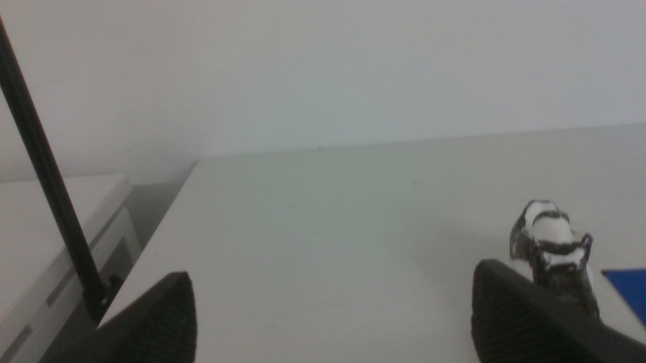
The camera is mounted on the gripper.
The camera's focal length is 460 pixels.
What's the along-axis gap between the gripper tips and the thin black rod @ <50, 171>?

Roughly 31.9 cm ahead of the tips.

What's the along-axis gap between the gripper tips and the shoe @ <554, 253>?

Roughly 15.9 cm ahead of the tips.

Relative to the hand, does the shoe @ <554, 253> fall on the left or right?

My answer: right.

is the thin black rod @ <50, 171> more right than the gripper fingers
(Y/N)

N

